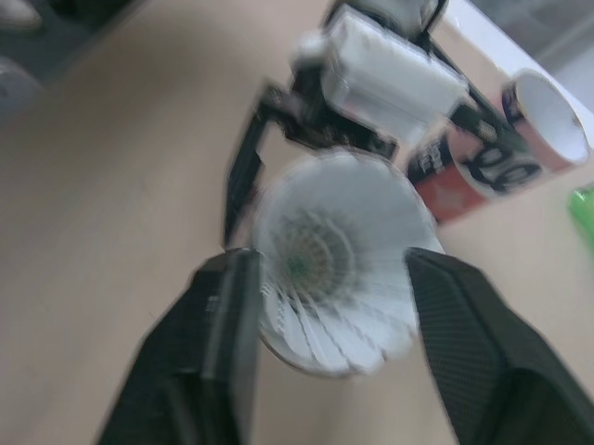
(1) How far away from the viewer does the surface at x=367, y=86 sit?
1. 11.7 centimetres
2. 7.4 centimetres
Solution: 1
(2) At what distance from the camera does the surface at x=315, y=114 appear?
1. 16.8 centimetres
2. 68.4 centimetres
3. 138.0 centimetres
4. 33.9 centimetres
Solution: 1
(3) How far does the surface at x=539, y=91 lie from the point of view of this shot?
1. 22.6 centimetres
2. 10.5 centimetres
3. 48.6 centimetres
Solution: 1
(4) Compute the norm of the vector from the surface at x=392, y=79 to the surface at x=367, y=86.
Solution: 0.8 centimetres.
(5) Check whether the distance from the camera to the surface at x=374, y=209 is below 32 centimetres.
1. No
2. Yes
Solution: 2
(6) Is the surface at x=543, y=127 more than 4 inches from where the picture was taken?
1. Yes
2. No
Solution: 1
